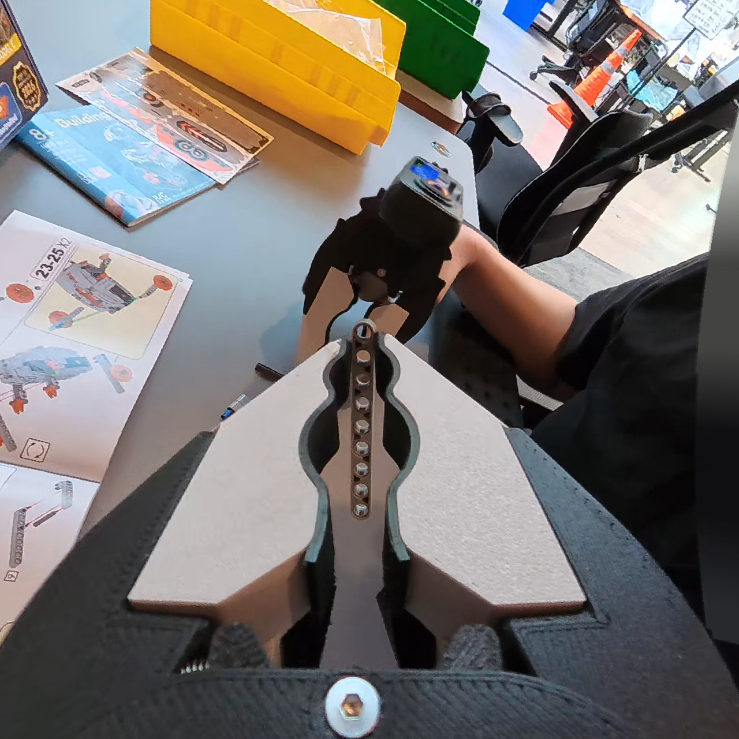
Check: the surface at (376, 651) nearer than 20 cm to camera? No
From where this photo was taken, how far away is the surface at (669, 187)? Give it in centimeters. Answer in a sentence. The surface at (669, 187) appears at a camera distance of 429.5 cm.
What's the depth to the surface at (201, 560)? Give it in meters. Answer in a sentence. The surface at (201, 560) lies at roughly 0.069 m from the camera.
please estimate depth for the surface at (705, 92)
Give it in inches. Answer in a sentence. The surface at (705, 92) appears at a camera distance of 173.3 in.
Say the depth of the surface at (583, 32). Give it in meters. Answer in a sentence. The camera is separated from the surface at (583, 32) by 3.933 m.
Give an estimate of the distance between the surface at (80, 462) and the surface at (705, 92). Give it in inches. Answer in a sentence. The direct distance between the surface at (80, 462) and the surface at (705, 92) works out to 230.8 in.
